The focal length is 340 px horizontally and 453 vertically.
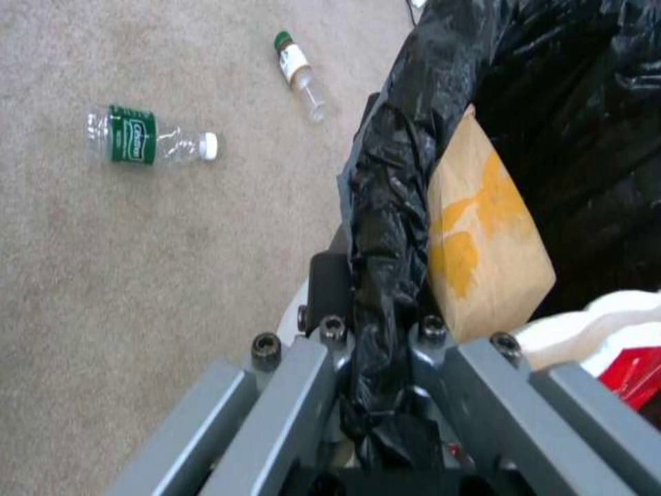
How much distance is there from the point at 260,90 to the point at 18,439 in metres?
0.552

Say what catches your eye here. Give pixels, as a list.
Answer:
- black bag (385,207)

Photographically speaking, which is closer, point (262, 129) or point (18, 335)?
point (18, 335)

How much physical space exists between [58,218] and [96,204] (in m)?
0.043

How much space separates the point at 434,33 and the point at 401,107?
0.095 ft

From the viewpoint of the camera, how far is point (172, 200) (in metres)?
0.515

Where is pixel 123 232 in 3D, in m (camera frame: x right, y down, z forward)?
(-0.285, -0.015, 0.464)

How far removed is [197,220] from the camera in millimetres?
522

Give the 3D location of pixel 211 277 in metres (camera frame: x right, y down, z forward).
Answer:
(-0.175, 0.033, 0.501)

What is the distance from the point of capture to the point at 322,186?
2.209 feet

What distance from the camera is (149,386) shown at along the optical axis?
0.413m

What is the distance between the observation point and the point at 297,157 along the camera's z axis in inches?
26.36

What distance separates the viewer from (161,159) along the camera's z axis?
516 mm

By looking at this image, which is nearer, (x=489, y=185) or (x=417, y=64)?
(x=417, y=64)

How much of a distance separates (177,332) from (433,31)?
1.419 ft

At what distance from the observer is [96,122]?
17.21 inches

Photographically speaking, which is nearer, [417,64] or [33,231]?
[417,64]

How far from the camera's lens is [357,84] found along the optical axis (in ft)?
2.826
